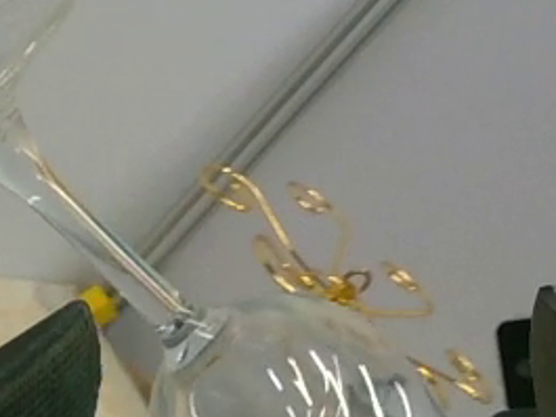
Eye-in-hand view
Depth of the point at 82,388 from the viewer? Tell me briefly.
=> Close to 5.3 inches.
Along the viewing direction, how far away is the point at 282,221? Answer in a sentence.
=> The depth is 39.4 inches.
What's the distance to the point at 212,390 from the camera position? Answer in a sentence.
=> The camera is 9.0 inches from the point at 212,390.
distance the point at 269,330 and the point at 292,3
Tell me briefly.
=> Somewhere around 28.9 inches.
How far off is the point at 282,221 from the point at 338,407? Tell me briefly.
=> approx 30.5 inches
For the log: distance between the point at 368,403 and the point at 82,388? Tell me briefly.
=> Around 4.4 inches.
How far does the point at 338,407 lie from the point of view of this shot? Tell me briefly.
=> 9.0 inches from the camera.
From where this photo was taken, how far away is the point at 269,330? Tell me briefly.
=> Around 9.1 inches.
